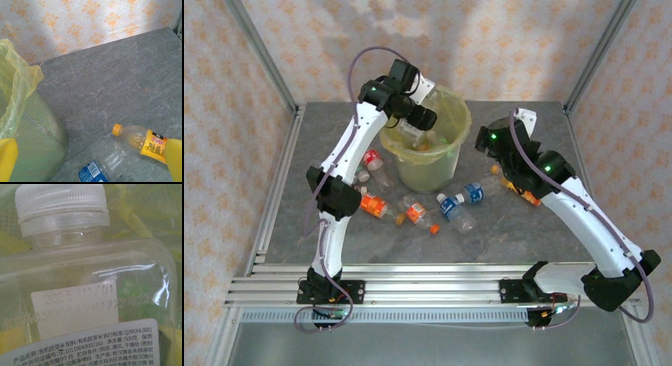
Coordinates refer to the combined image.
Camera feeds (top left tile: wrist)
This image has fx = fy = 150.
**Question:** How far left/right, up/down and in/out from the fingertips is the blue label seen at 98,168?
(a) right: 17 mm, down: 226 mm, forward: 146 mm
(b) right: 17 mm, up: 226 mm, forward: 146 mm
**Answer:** (a) right: 17 mm, down: 226 mm, forward: 146 mm

